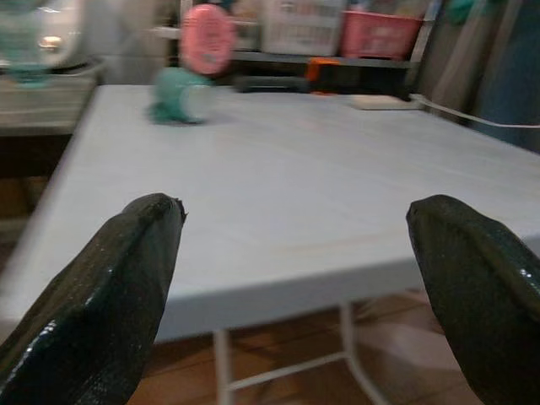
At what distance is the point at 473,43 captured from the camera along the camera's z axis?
0.932m

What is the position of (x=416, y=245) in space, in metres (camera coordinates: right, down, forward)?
(0.043, 0.014, 0.099)

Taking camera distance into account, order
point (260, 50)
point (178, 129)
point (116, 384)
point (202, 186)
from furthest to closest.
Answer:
point (260, 50) > point (178, 129) > point (202, 186) > point (116, 384)

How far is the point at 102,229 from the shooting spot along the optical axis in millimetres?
72

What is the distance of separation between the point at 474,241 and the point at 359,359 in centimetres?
102.9

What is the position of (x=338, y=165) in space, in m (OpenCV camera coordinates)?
(0.093, -0.042, 0.458)

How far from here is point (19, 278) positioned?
0.749 feet

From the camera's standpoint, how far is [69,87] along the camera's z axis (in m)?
0.757

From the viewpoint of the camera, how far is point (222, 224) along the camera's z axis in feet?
1.002

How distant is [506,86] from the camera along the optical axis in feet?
3.106

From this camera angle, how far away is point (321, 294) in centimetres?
26.9

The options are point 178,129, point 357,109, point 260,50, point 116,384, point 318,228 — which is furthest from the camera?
point 260,50

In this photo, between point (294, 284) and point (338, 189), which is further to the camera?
point (338, 189)

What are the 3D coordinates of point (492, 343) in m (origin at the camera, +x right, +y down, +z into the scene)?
(0.043, 0.028, 0.065)

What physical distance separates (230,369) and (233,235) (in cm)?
76.2

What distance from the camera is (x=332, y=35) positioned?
0.947 metres

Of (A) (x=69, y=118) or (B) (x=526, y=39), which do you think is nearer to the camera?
(A) (x=69, y=118)

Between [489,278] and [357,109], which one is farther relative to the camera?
[357,109]

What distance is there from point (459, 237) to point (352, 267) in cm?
20.3

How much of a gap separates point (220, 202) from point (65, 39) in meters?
0.771

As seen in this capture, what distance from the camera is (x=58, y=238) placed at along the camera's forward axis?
0.271 metres

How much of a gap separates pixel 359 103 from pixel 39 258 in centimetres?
71.7

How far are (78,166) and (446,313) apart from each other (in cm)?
41.7
